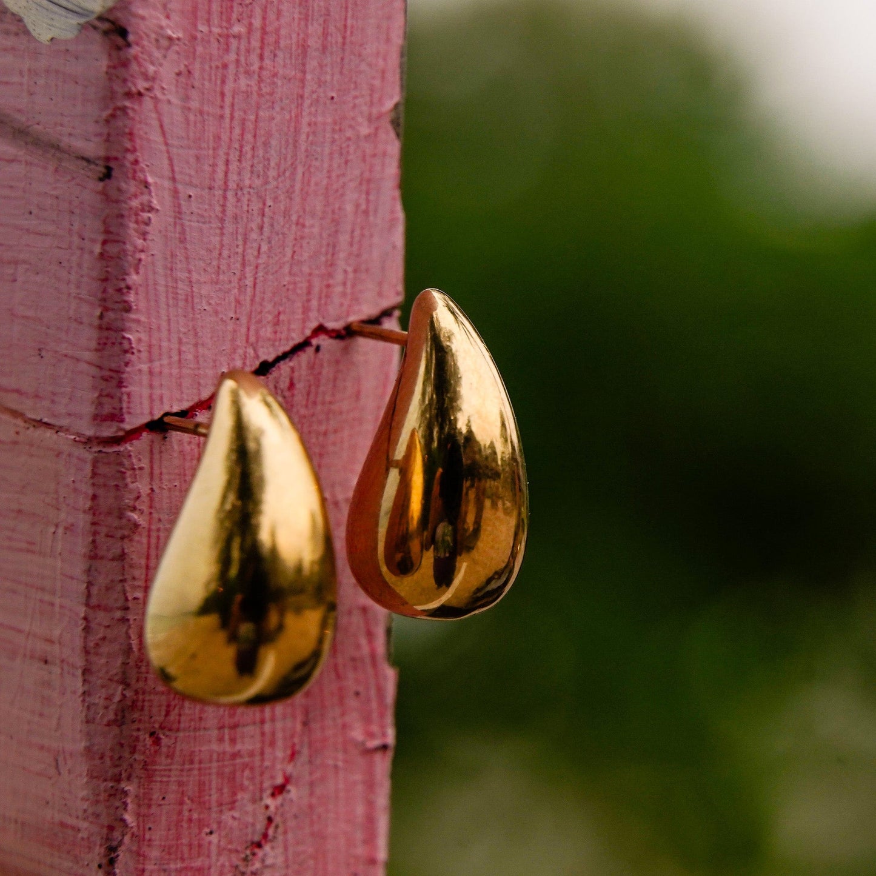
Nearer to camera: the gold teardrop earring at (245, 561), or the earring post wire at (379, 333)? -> The gold teardrop earring
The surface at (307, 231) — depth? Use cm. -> About 12.5cm
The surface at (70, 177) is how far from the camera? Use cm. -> About 11.2cm
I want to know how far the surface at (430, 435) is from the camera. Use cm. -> About 11.4cm
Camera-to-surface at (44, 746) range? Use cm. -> About 12.0cm
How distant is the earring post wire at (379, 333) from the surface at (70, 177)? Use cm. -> About 3.2cm
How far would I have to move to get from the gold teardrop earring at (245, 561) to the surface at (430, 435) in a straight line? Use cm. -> About 2.1cm
